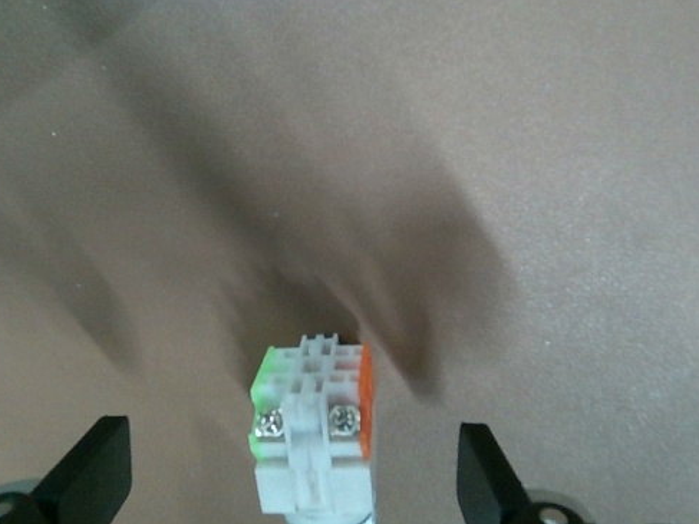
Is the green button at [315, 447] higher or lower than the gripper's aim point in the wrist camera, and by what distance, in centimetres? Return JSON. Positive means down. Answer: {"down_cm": -1.5}
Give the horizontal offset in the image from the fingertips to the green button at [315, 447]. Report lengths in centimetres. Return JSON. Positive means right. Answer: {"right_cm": 0.7}
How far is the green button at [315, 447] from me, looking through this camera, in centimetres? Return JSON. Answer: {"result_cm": 13.7}
